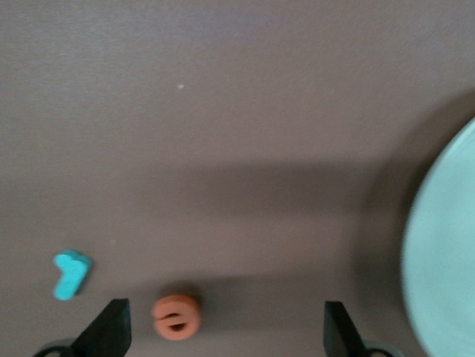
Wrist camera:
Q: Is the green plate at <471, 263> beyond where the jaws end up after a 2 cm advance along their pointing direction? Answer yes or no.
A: Yes
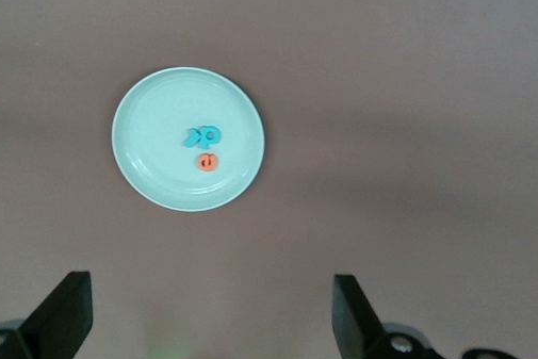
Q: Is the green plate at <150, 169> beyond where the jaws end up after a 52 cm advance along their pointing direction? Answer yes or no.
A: No
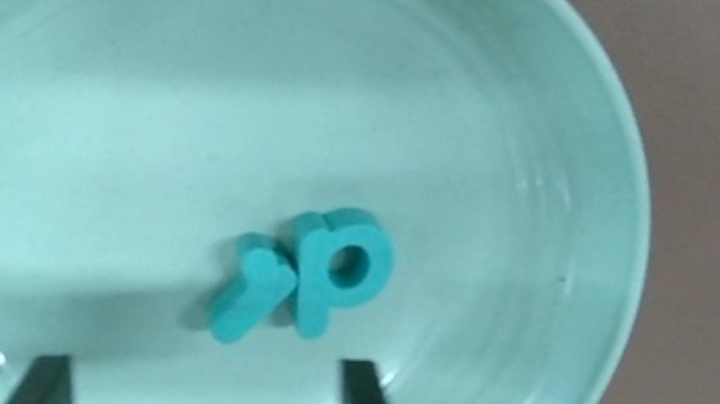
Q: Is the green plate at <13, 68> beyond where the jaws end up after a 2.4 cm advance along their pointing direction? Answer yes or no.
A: No
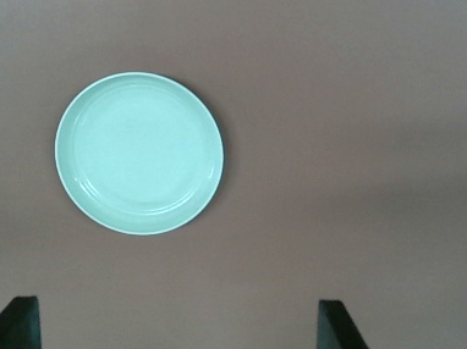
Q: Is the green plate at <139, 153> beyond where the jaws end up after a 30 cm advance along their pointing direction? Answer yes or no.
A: Yes
